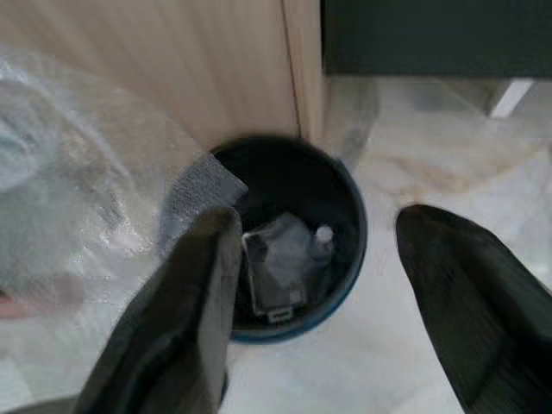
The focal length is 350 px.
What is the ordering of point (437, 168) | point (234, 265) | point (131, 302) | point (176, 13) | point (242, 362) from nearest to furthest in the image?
point (131, 302) → point (234, 265) → point (176, 13) → point (242, 362) → point (437, 168)

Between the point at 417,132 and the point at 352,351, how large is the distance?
1.672 feet

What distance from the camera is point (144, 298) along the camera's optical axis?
0.201 ft

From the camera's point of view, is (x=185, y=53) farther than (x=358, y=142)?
No

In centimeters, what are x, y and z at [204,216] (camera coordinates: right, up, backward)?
(-1.7, -0.4, -8.5)

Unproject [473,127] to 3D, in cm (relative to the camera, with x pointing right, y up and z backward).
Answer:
(46.6, 17.3, -81.4)

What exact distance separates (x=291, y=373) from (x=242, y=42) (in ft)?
1.812

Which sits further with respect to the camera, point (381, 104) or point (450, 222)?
point (381, 104)

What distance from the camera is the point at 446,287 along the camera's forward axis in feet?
0.247

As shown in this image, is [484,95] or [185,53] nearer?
[185,53]

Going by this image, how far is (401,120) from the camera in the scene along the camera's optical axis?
2.711 ft

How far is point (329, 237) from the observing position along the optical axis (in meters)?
0.557

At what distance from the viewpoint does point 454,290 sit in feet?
0.236

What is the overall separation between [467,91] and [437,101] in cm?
8.0

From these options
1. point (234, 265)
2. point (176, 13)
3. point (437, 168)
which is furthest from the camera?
point (437, 168)

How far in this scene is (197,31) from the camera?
0.456m

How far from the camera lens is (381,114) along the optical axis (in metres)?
0.831

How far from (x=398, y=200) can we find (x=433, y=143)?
0.582 feet

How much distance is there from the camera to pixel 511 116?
0.817 m

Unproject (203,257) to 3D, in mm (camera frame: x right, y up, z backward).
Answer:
(-14, -11, -67)

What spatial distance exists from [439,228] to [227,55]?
1.566 ft

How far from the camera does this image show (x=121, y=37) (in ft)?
1.581

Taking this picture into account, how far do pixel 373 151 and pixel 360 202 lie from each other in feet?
1.243
